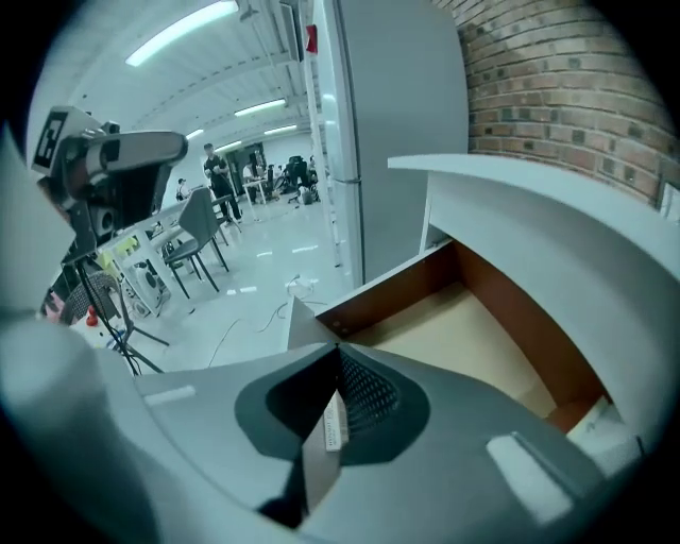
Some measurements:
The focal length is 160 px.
Input: Depth order question: does the spot at pixel (413,179) come after the spot at pixel (244,142) going away from the camera? (Y/N)
Output: N
Input: What's the distance to the spot at pixel (213,260) from the camera position? Measure in m.
Output: Roughly 1.70 meters from the viewpoint.
Input: From the camera, how far is the spot at pixel (265,332)? Measure in m.
Output: Roughly 0.84 meters from the viewpoint.
